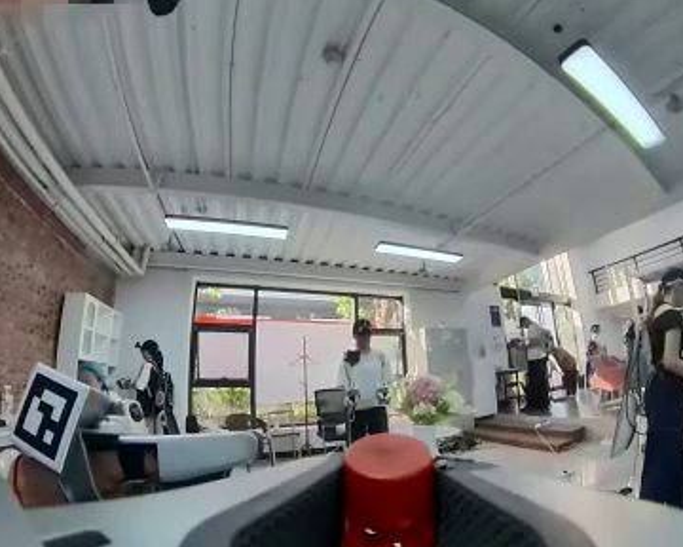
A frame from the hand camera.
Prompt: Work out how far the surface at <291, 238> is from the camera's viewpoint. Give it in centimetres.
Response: Approx. 389.5cm

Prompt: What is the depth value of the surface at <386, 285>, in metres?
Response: Approx. 4.948m

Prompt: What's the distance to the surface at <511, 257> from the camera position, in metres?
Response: Approx. 4.112m

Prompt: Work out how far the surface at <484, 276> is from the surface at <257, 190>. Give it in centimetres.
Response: Approx. 386.4cm

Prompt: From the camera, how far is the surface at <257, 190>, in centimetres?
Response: Approx. 273.4cm

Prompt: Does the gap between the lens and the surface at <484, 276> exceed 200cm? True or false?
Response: True

